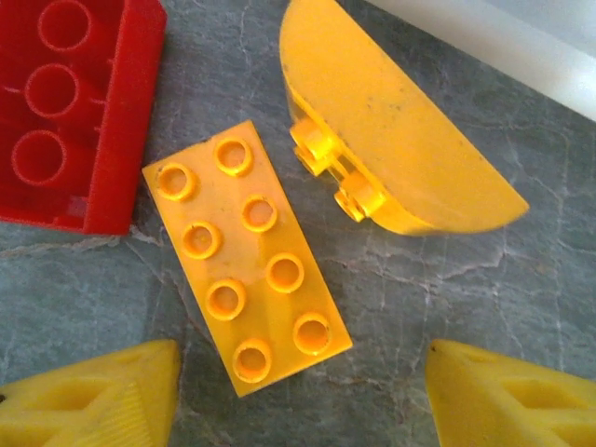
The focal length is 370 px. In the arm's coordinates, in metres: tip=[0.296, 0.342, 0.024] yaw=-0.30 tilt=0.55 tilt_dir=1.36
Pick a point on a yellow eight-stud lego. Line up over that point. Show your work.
Yellow eight-stud lego: pixel (248, 255)
Going straight down, the gripper lands at: (303, 357)
Error right in the image: about -0.014 m
Error up in the image: about 0.026 m
Image right, in the arm's axes = (cos(yaw), sin(yaw)) = (cos(-0.30), sin(-0.30)) = (0.955, -0.296)
Image up, in the arm's axes = (-sin(yaw), cos(yaw)) = (0.296, 0.955)
Move = error right * image right + error up * image up = -0.014 * (0.955, -0.296) + 0.026 * (0.296, 0.955) = (-0.006, 0.029) m
New position = tip + move = (0.296, 0.342) + (-0.006, 0.029) = (0.290, 0.371) m
Length of the move = sqrt((-0.006)^2 + 0.029^2) = 0.030 m
Lined up before moving (within 0.02 m)? 0.030 >= 0.02, so no
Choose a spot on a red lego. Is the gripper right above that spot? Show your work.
Red lego: pixel (74, 113)
Going straight down, the gripper lands at: (303, 357)
Error right in the image: about -0.053 m
Error up in the image: about 0.059 m
Image right, in the arm's axes = (cos(yaw), sin(yaw)) = (cos(-0.30), sin(-0.30)) = (0.955, -0.296)
Image up, in the arm's axes = (-sin(yaw), cos(yaw)) = (0.296, 0.955)
Move = error right * image right + error up * image up = -0.053 * (0.955, -0.296) + 0.059 * (0.296, 0.955) = (-0.033, 0.072) m
New position = tip + move = (0.296, 0.342) + (-0.033, 0.072) = (0.263, 0.414) m
Length of the move = sqrt((-0.033)^2 + 0.072^2) = 0.079 m
Lined up (within 0.02 m)? 0.079 >= 0.02, so no
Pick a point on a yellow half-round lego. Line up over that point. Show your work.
Yellow half-round lego: pixel (390, 154)
Going straight down, the gripper lands at: (303, 357)
Error right in the image: about 0.018 m
Error up in the image: about 0.045 m
Image right, in the arm's axes = (cos(yaw), sin(yaw)) = (cos(-0.30), sin(-0.30)) = (0.955, -0.296)
Image up, in the arm's axes = (-sin(yaw), cos(yaw)) = (0.296, 0.955)
Move = error right * image right + error up * image up = 0.018 * (0.955, -0.296) + 0.045 * (0.296, 0.955) = (0.031, 0.038) m
New position = tip + move = (0.296, 0.342) + (0.031, 0.038) = (0.327, 0.380) m
Length of the move = sqrt(0.031^2 + 0.038^2) = 0.049 m
Lined up before moving (within 0.02 m)? 0.049 >= 0.02, so no
